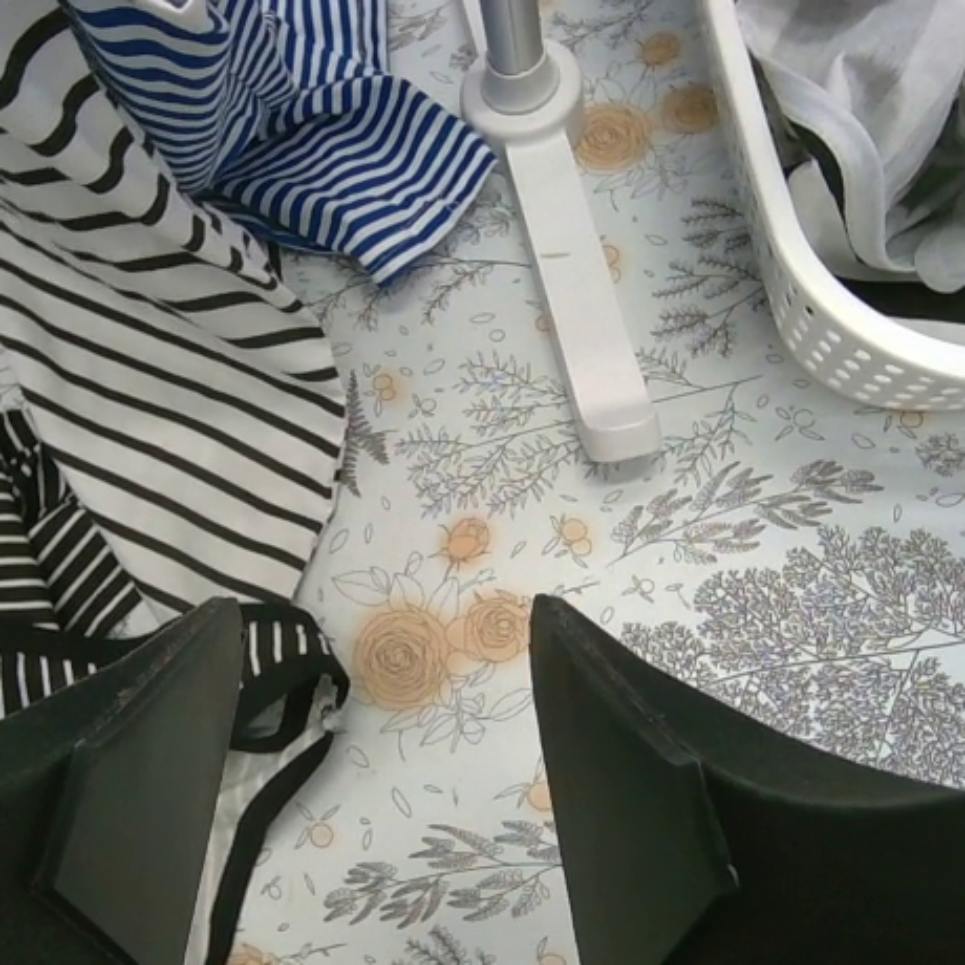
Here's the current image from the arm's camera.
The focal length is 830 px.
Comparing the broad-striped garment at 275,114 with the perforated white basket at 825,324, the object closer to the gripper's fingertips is the perforated white basket.
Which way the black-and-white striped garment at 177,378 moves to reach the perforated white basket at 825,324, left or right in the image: right.
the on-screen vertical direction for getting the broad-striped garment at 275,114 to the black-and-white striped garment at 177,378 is down
